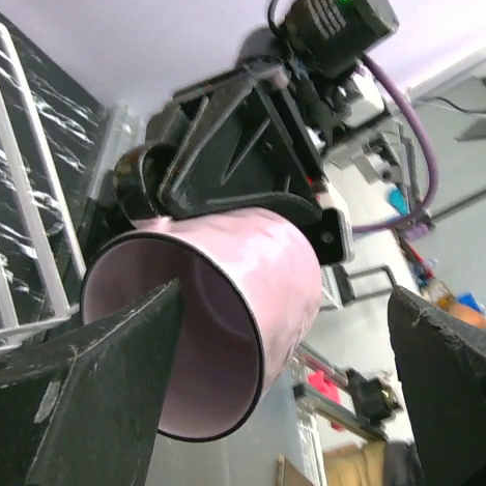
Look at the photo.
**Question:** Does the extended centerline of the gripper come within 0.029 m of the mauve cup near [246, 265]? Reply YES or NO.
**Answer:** YES.

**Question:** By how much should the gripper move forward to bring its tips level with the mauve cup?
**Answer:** 0.009 m.

